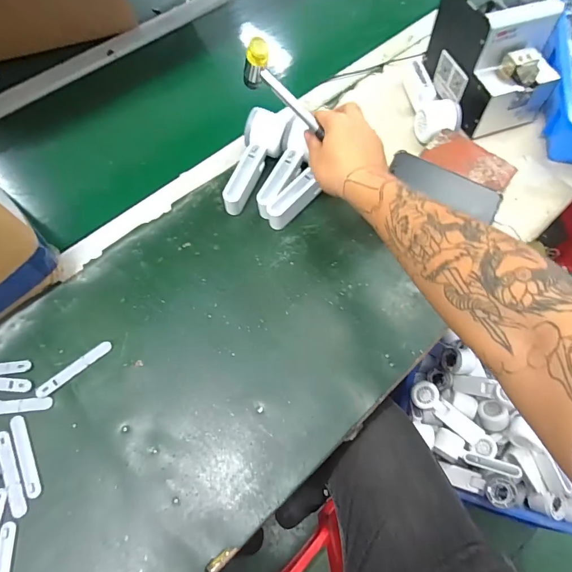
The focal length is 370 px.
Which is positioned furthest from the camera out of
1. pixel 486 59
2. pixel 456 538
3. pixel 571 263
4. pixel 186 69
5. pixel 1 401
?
pixel 571 263

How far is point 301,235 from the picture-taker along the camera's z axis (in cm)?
54.4

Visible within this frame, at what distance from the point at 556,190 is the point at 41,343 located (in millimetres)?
767

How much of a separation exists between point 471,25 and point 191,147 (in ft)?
2.122

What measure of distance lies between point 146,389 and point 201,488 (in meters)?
0.136

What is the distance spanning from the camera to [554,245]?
1.297 metres

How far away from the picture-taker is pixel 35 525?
388 millimetres

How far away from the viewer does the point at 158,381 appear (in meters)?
0.456

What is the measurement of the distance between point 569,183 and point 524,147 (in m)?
0.095

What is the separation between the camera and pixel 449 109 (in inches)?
22.95

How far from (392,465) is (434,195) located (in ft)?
1.230

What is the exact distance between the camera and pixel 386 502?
430mm

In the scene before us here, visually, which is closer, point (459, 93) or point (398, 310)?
point (398, 310)

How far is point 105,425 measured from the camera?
1.415 ft

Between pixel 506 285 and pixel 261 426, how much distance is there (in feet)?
0.997

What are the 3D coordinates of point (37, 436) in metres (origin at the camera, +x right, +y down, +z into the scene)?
(-0.283, 0.176, 0.429)

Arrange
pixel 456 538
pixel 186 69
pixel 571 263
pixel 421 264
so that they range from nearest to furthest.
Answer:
pixel 421 264, pixel 456 538, pixel 186 69, pixel 571 263

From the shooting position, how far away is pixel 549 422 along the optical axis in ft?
0.713

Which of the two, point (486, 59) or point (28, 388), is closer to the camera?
point (28, 388)

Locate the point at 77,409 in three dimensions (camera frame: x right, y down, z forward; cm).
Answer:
(-24.4, 14.8, 44.2)

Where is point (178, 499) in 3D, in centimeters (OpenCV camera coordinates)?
(-11.7, 23.7, 39.2)

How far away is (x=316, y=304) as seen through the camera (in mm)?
493

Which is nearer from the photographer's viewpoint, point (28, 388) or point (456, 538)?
point (456, 538)
